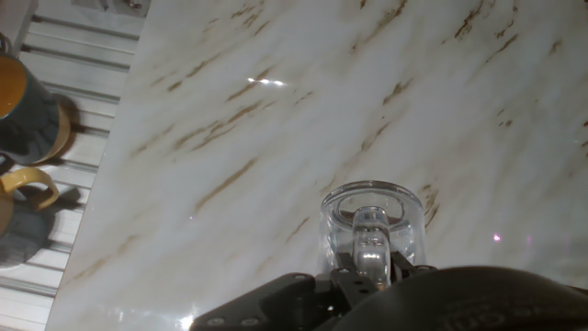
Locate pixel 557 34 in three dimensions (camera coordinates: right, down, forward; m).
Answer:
(0.363, -0.187, 0.587)

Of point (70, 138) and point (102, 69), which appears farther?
point (102, 69)

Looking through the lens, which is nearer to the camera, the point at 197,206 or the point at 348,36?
the point at 197,206

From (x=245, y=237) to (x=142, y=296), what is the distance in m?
0.118

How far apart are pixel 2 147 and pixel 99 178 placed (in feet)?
0.313

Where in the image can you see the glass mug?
(373, 225)

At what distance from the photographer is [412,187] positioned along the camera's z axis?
48.9 centimetres

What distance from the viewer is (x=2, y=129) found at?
397 mm

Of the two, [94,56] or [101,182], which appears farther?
[94,56]

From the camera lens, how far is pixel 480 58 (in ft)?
1.845

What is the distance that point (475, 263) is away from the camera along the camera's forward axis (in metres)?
0.463

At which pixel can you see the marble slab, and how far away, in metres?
[275, 109], 0.511 metres

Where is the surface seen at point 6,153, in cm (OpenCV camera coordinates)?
(-30.5, -1.5, 43.3)

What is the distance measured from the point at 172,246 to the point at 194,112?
0.531 ft

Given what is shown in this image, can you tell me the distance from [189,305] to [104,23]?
374mm

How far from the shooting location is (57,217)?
0.450 m

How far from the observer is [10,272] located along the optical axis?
0.426m

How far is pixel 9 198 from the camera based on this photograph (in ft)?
1.236

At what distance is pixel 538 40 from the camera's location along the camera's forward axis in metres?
0.580
